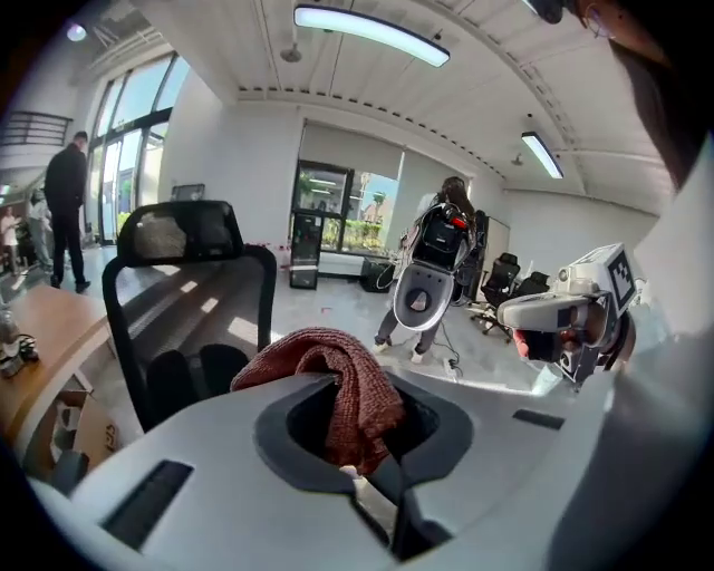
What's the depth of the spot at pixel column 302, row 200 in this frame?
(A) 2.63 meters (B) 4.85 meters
(A)
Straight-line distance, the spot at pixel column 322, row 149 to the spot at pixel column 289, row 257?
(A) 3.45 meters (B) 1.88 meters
(B)
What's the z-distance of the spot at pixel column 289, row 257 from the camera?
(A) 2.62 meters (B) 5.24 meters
(A)
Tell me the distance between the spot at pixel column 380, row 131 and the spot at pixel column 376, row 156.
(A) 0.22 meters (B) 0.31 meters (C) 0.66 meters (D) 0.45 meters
(D)
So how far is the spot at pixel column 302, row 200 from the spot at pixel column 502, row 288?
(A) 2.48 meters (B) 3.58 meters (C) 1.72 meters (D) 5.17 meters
(B)
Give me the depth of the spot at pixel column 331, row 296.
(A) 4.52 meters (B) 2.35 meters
(B)
